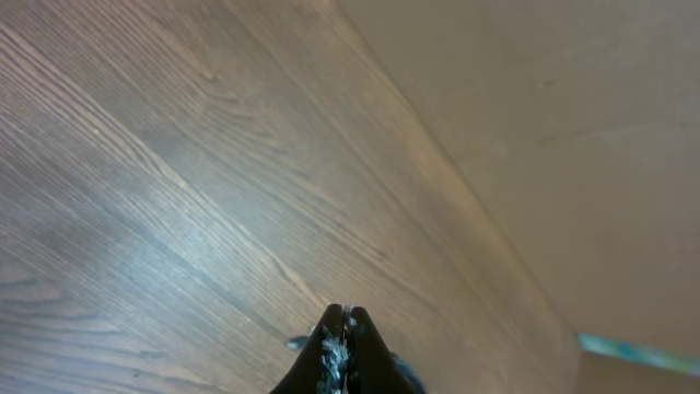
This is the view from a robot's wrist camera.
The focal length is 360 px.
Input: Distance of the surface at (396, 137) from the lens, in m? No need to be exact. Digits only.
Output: 0.63
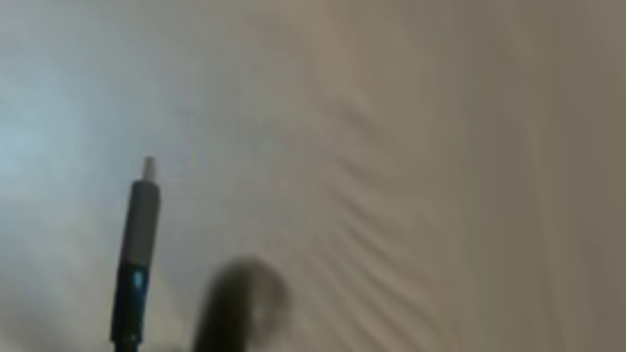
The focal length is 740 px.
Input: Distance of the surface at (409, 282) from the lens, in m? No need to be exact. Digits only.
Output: 0.38
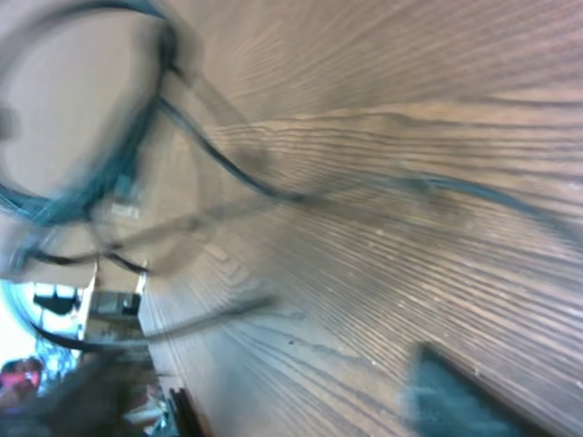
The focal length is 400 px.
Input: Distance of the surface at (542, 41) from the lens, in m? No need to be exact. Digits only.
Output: 0.18
